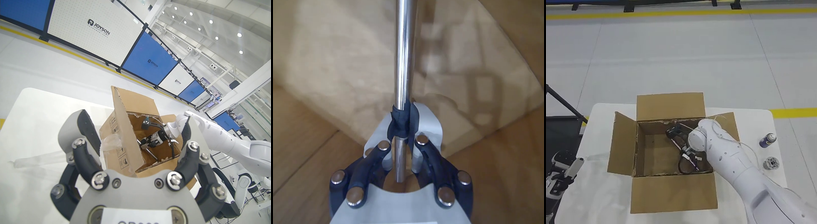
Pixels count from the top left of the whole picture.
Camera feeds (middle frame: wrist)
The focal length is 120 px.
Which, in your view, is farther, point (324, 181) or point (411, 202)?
point (324, 181)

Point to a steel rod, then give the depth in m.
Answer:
(404, 48), 0.085 m

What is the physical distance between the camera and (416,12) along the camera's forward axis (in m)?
0.077

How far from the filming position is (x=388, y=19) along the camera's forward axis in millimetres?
105

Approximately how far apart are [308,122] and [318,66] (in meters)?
0.082

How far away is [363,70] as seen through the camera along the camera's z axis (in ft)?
0.444

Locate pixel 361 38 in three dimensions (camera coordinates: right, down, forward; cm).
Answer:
(-4.7, -7.3, 11.6)

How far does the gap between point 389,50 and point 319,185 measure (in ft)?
0.569

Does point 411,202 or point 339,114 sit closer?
point 411,202

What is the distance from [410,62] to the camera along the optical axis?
0.299 feet

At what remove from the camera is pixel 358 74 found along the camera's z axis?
0.139 m

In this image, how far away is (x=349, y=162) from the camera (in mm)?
179

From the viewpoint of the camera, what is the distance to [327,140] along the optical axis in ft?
0.569

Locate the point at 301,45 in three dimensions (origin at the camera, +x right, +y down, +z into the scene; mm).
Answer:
(-125, -76, 131)

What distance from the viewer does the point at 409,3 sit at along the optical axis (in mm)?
71

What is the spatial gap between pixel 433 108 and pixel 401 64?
7.2cm

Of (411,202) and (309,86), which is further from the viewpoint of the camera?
(309,86)

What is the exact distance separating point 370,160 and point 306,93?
0.157 metres
